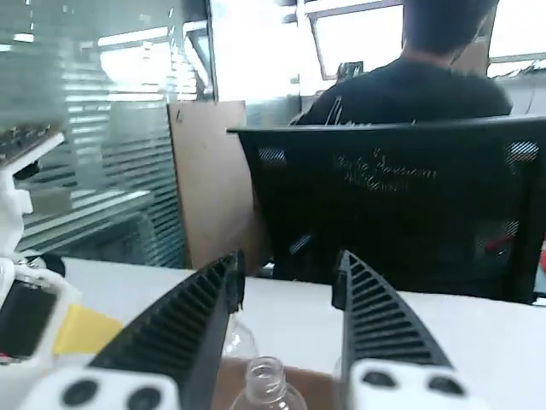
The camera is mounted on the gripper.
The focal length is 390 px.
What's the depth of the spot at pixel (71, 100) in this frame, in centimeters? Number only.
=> 90.5
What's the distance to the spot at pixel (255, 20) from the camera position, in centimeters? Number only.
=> 144.5
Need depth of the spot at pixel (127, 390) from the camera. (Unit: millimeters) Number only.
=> 71
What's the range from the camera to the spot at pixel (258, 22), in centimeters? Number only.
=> 146.1
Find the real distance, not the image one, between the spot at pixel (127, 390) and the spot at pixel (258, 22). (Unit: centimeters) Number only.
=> 155.6
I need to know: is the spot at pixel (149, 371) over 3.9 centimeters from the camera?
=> yes
